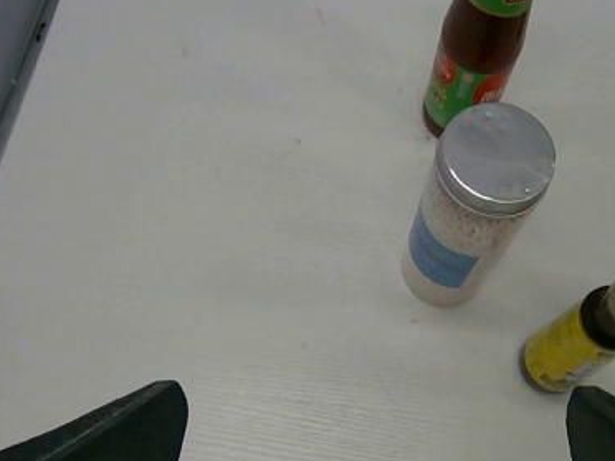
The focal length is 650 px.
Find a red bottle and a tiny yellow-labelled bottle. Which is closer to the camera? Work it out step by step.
Red bottle: at (485, 23), depth ≈ 36.0 cm
Tiny yellow-labelled bottle: at (607, 324), depth ≈ 32.1 cm
Comparison: 32.1 < 36.0
Closer to the camera: tiny yellow-labelled bottle
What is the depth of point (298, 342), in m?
0.416
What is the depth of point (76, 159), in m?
0.435
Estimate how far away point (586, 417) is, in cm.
13.7
